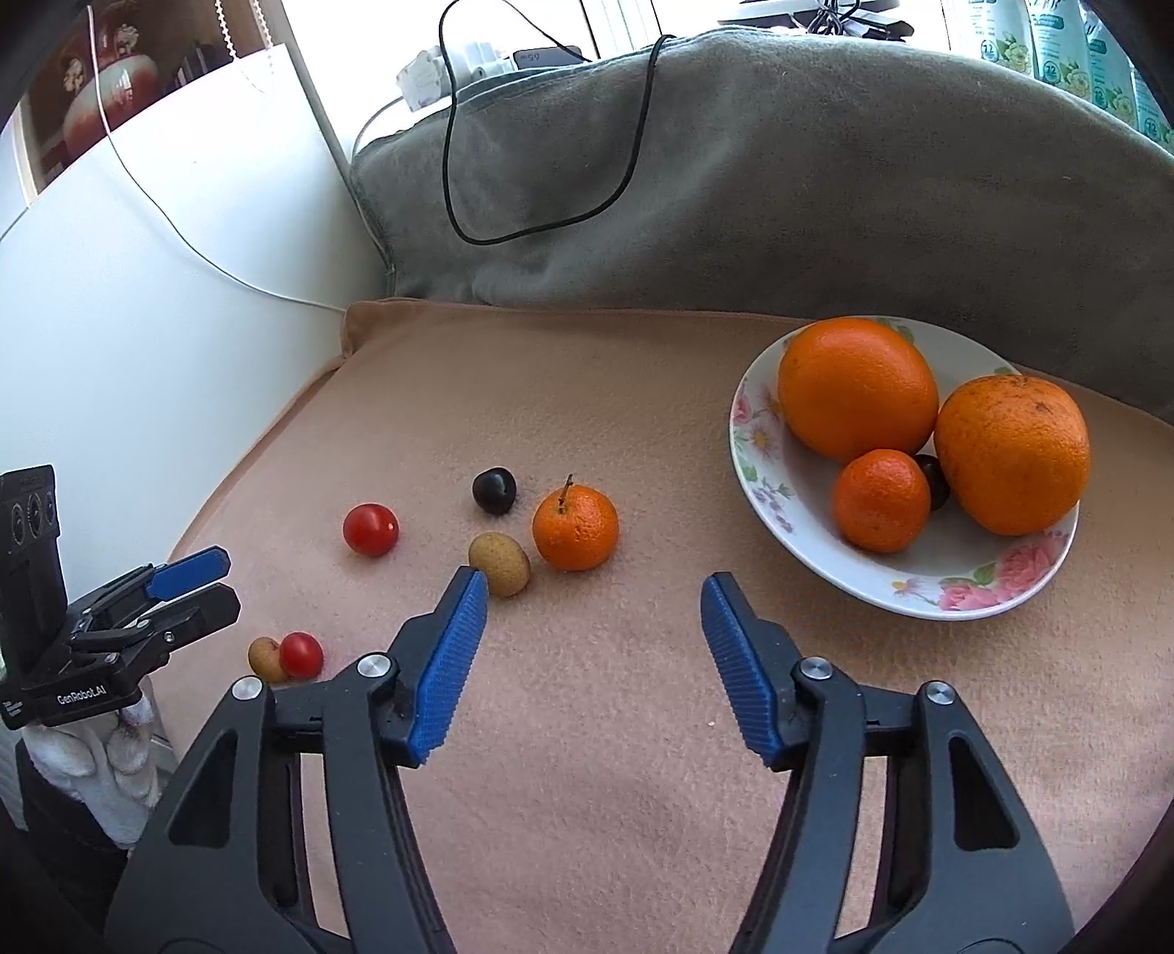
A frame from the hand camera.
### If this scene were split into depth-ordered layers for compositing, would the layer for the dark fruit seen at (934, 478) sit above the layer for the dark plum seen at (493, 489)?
Yes.

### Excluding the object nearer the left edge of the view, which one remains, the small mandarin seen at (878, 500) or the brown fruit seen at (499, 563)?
The small mandarin.

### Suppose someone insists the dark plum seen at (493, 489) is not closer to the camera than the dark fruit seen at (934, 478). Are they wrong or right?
Right.

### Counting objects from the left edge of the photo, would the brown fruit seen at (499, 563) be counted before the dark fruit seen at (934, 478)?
Yes.

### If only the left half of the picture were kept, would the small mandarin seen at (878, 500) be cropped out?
Yes.

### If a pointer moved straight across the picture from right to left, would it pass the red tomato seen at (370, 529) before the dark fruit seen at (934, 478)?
No.

